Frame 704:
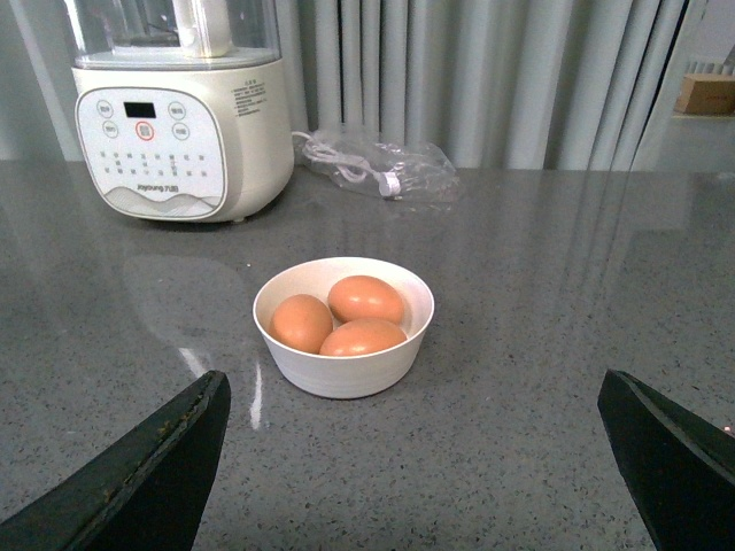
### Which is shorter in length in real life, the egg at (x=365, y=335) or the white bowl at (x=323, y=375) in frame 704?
the egg

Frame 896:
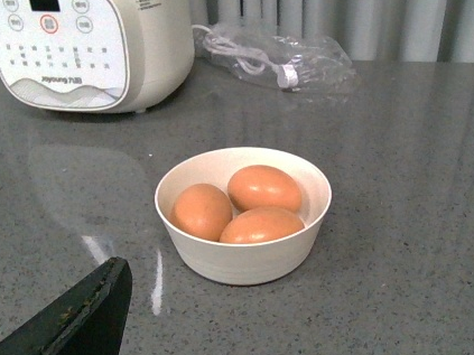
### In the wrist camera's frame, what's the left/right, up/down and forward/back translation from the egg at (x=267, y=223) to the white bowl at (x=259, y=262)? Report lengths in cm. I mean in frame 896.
left by 0.5 centimetres / down by 2.3 centimetres / back by 0.9 centimetres

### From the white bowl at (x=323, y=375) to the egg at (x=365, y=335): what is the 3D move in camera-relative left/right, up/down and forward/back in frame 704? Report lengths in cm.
right by 2.5 centimetres / up by 2.2 centimetres / forward by 0.9 centimetres

